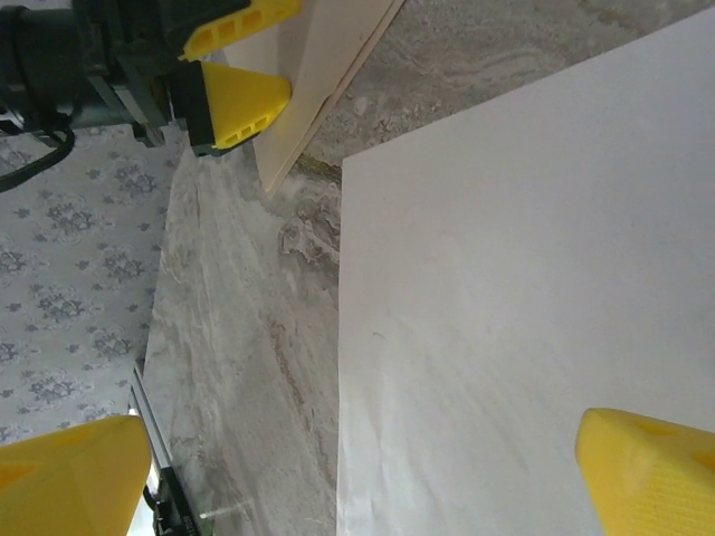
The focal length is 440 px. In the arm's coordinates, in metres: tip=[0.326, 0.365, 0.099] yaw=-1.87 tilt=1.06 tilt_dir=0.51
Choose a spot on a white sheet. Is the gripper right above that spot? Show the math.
White sheet: pixel (527, 256)
Going straight down, the gripper lands at: (553, 405)
Offset right in the picture ≈ -0.003 m
Offset up in the picture ≈ 0.049 m
Picture right, in the arm's axes = (cos(yaw), sin(yaw)) = (cos(-1.87), sin(-1.87)) = (-0.295, -0.956)
Picture up, in the arm's axes = (-sin(yaw), cos(yaw)) = (0.956, -0.295)
Move = offset right · picture right + offset up · picture up = -0.003 · (-0.295, -0.956) + 0.049 · (0.956, -0.295) = (0.048, -0.012) m
New position = tip + move = (0.326, 0.365) + (0.048, -0.012) = (0.374, 0.353) m
Length of the move = √(0.048² + (-0.012)²) = 0.049 m
Lined up (within 0.02 m)? 0.049 ≥ 0.02, so no
